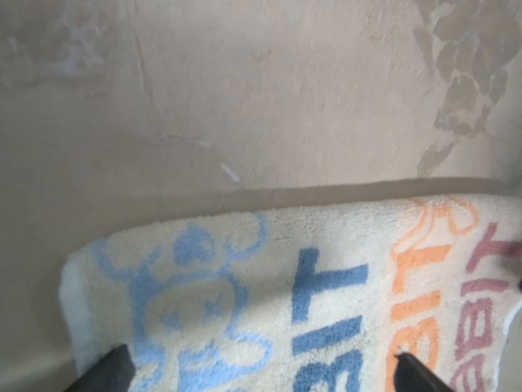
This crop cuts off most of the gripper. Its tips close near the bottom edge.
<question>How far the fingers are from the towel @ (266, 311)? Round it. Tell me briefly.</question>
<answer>2 cm.</answer>
